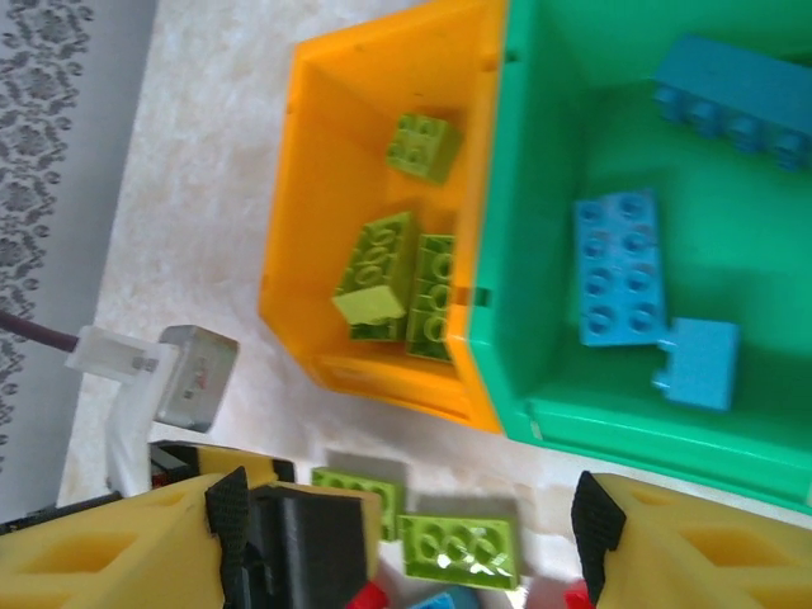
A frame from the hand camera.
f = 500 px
Q1. Would the carried blue brick at pixel <745, 95> get closer to the centre if the camera's view shifted right?
A1. Yes

Q2. Hooking the carried blue brick at pixel <745, 95> and towing it leftward across the picture would take it which way, toward the centre or away from the centre?
A2. Toward the centre

